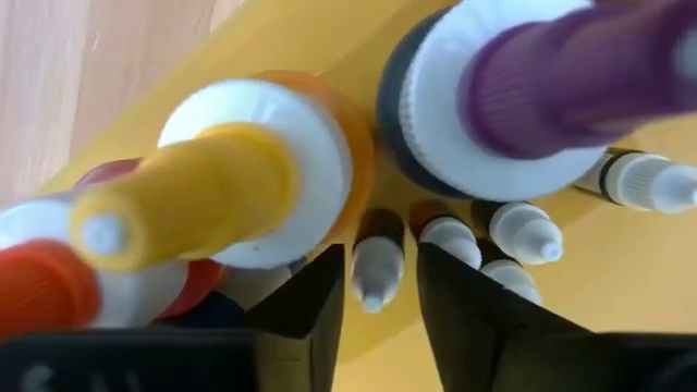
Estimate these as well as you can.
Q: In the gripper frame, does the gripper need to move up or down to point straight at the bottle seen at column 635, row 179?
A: It's up.
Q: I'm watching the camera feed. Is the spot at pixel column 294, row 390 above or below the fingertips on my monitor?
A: In the frame, the spot at pixel column 294, row 390 is below the fingertips.
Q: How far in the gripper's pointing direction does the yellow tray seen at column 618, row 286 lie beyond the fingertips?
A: About 3.0 cm, forward only.
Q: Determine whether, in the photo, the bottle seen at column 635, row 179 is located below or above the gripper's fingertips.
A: In the photo, the bottle seen at column 635, row 179 is above the gripper's fingertips.
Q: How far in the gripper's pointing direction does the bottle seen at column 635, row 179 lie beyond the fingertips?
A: About 0.6 cm, forward only.
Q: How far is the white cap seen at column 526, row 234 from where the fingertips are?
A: The white cap seen at column 526, row 234 is 4.5 cm away.
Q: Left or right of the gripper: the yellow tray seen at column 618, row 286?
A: right
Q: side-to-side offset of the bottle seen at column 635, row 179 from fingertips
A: That's 7.7 cm right.
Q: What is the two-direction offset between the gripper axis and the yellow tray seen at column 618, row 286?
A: It's 10.3 cm right and 3.0 cm down.
